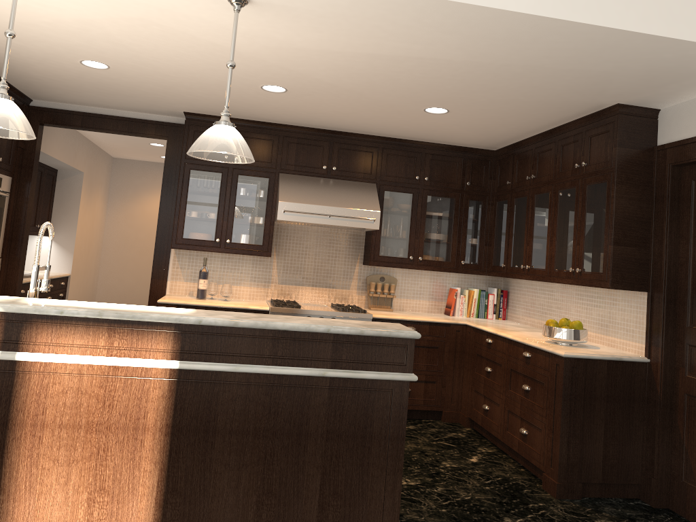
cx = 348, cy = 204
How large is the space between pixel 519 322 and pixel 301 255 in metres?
2.22

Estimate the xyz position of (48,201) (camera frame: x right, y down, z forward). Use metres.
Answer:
(-3.60, -0.03, 7.21)

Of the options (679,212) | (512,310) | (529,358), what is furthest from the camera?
(512,310)

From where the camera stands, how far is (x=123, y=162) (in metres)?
9.05

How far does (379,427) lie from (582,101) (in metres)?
2.68

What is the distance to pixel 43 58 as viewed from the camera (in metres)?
4.18

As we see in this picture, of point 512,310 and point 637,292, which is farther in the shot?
point 512,310

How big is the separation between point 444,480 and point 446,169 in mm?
2964

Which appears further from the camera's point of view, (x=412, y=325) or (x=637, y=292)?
(x=412, y=325)

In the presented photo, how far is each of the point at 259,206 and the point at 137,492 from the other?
3.36m

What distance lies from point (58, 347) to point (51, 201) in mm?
5508

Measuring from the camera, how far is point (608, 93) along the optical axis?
152 inches

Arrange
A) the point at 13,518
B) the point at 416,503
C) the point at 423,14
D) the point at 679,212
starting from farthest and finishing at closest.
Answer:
the point at 679,212, the point at 416,503, the point at 423,14, the point at 13,518

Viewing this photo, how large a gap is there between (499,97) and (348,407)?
8.20ft

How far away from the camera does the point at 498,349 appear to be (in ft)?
15.9

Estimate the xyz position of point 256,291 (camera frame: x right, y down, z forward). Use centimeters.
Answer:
(-88, 85, 580)

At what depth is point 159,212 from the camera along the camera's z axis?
5.69 metres

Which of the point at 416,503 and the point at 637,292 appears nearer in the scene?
the point at 416,503

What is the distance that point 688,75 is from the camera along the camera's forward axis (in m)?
3.41

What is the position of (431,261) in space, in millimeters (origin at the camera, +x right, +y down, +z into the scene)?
(808, 554, 5824)

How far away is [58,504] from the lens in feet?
7.75

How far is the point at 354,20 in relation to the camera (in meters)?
3.05

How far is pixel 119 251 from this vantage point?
8948 millimetres
